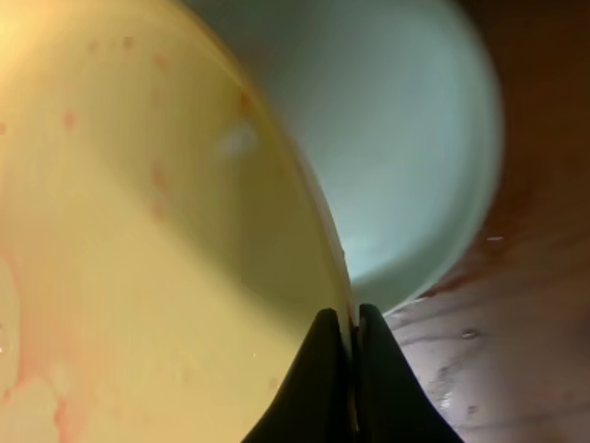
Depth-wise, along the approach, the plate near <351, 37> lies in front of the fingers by 6.4 in.
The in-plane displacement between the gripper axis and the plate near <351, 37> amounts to 0.2 in right and 1.1 in up.
